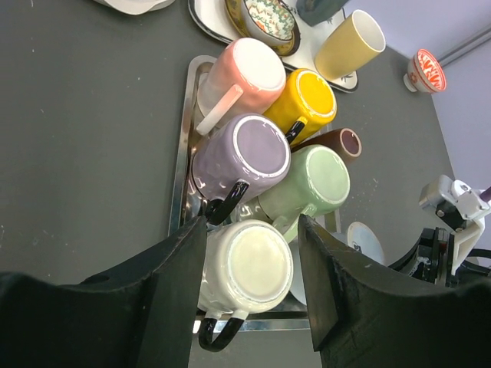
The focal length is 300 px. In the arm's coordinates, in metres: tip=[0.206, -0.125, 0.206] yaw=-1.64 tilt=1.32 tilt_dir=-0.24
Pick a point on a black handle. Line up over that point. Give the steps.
Black handle: at (234, 323)
Spot straight below the gripper: (150, 266)
Offset right in the picture ≈ 0.061 m
Offset up in the picture ≈ -0.051 m
Picture right, in the arm's axes = (cos(yaw), sin(yaw)) = (cos(-1.64), sin(-1.64)) = (-0.069, -0.998)
Picture up, in the arm's axes = (-sin(yaw), cos(yaw)) = (0.998, -0.069)
Move = offset right × picture right + offset up × picture up = 0.061 × (-0.069, -0.998) + (-0.051) × (0.998, -0.069) = (-0.055, -0.057) m
New position = tip + move = (0.206, -0.125) + (-0.055, -0.057) = (0.151, -0.182) m
Length of the move = √((-0.055)² + (-0.057)²) = 0.079 m
Already lined up (within 0.02 m)? 0.079 ≥ 0.02, so no
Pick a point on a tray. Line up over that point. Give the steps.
Tray: at (209, 13)
Spot straight below the gripper: (150, 266)
Offset right in the picture ≈ 0.034 m
Offset up in the picture ≈ 0.370 m
Picture right, in the arm's axes = (cos(yaw), sin(yaw)) = (cos(-1.64), sin(-1.64)) = (-0.069, -0.998)
Picture up, in the arm's axes = (-sin(yaw), cos(yaw)) = (0.998, -0.069)
Move = offset right × picture right + offset up × picture up = 0.034 × (-0.069, -0.998) + 0.370 × (0.998, -0.069) = (0.367, -0.059) m
New position = tip + move = (0.206, -0.125) + (0.367, -0.059) = (0.573, -0.184) m
Length of the move = √(0.367² + (-0.059)²) = 0.372 m
Already lined up (within 0.02 m)? 0.372 ≥ 0.02, so no
